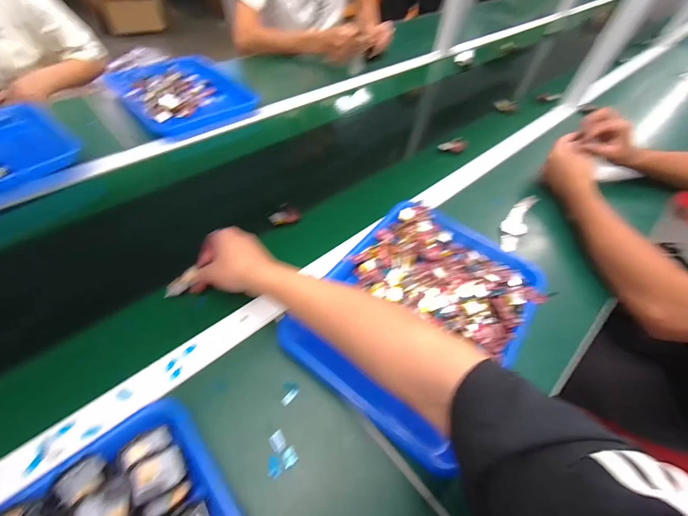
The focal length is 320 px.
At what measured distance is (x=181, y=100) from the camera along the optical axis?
686mm

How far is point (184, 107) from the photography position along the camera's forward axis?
68.3 cm

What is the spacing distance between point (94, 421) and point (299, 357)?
0.224 metres

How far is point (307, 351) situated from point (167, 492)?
0.586ft

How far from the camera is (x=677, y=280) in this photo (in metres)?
0.417

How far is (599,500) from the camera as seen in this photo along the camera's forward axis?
0.167 metres

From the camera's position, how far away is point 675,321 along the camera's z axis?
42.5 centimetres

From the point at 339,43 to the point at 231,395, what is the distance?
921 mm

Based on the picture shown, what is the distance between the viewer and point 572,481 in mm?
175

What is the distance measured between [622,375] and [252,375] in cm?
75.9

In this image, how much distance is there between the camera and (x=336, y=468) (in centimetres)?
32.4

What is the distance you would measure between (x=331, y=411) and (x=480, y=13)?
7.878 feet

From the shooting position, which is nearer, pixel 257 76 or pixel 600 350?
pixel 600 350

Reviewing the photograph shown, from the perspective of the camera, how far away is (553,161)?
1.960ft

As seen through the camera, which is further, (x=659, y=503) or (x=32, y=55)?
(x=32, y=55)

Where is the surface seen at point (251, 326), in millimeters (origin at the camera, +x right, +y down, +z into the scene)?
(-120, 89, 402)

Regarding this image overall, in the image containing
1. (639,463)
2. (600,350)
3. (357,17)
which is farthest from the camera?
(357,17)

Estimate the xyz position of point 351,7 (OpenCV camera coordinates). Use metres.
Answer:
(0.023, -0.852, 1.071)

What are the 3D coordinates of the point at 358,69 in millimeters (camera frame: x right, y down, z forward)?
(43, -592, 989)

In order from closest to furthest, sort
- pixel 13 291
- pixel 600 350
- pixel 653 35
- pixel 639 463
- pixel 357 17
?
pixel 639 463
pixel 600 350
pixel 13 291
pixel 357 17
pixel 653 35

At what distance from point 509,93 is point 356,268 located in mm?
1607

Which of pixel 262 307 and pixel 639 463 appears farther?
pixel 262 307

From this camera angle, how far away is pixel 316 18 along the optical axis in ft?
3.334
